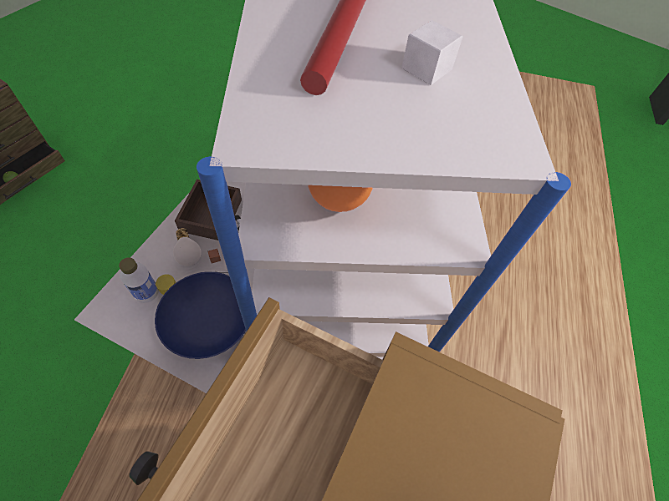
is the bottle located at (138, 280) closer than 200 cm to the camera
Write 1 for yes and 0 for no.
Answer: 1
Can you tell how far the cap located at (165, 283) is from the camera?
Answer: Roughly 91.6 cm
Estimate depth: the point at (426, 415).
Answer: Roughly 37.0 cm
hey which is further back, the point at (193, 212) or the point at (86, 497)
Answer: The point at (193, 212)
